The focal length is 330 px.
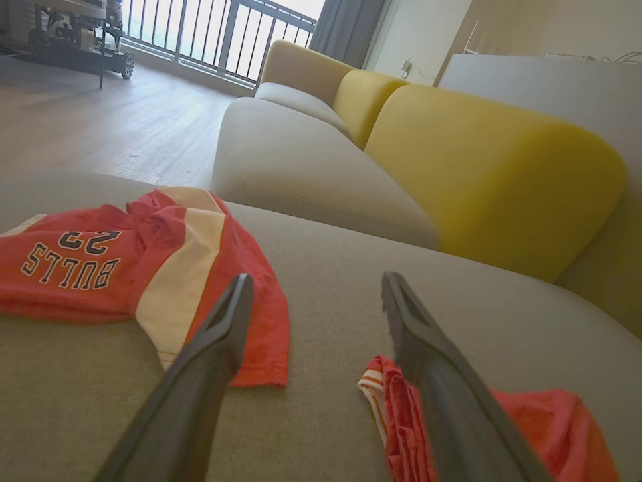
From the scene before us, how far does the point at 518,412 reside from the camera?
0.810 ft

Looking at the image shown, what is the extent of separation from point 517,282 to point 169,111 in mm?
2295

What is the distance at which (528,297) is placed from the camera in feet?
1.747

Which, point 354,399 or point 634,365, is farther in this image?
point 634,365

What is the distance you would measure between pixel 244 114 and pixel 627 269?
120.4 centimetres

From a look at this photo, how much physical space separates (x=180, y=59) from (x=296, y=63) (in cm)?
155.4

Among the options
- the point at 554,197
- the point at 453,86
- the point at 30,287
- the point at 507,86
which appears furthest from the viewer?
the point at 453,86

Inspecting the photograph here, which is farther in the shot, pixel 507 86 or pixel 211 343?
pixel 507 86

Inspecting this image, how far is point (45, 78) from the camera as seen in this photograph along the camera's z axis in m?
1.883

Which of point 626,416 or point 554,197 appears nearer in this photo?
point 626,416

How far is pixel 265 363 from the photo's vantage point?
23.3cm

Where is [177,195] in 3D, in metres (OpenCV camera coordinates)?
(-0.145, -0.046, 0.330)

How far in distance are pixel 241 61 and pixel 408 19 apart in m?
1.899

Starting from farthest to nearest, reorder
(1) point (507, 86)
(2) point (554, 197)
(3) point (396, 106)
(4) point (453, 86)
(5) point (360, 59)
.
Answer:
1. (5) point (360, 59)
2. (4) point (453, 86)
3. (3) point (396, 106)
4. (1) point (507, 86)
5. (2) point (554, 197)

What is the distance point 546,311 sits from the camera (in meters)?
0.507

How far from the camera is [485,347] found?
0.356 metres

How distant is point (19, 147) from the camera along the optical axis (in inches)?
44.68

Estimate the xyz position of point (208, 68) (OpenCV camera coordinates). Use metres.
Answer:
(-1.216, -1.875, 3.588)

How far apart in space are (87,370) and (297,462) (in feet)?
0.473

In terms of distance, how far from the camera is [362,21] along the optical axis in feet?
11.007

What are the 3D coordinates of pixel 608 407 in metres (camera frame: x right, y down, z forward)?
(0.323, 0.186, 0.348)

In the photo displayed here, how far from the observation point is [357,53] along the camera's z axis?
11.402 feet

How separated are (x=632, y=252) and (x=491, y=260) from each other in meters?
0.303
